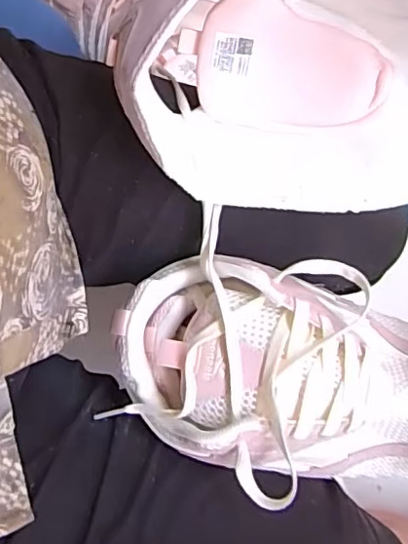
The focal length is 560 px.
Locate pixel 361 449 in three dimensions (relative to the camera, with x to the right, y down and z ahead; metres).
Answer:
(0.096, 0.106, 0.368)

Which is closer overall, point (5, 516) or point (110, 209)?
point (5, 516)

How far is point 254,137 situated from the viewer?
35.2 cm

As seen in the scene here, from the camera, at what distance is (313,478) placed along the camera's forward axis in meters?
0.392

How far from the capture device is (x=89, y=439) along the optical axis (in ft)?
1.131

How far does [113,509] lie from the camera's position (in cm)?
32.7

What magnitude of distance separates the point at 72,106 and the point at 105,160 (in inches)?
1.66

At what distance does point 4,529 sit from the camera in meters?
0.302

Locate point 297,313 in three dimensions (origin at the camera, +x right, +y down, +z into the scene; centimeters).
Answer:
(5.3, 2.2, 33.4)

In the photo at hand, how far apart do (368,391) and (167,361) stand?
0.389 ft

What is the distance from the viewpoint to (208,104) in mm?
351

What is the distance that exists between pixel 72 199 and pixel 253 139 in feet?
0.399

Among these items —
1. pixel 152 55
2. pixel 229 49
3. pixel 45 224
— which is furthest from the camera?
pixel 229 49

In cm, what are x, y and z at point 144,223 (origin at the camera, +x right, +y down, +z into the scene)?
(-3.9, -3.3, 35.8)

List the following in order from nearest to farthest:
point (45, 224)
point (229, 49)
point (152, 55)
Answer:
1. point (152, 55)
2. point (45, 224)
3. point (229, 49)

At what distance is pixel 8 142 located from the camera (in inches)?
10.56

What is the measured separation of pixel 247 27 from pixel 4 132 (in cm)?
15.8

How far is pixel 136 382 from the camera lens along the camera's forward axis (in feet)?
1.141

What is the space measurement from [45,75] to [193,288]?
171 millimetres

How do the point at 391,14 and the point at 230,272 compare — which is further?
the point at 230,272

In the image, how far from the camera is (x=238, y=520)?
0.349 metres

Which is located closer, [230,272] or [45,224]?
[45,224]

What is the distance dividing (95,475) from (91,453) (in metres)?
0.012
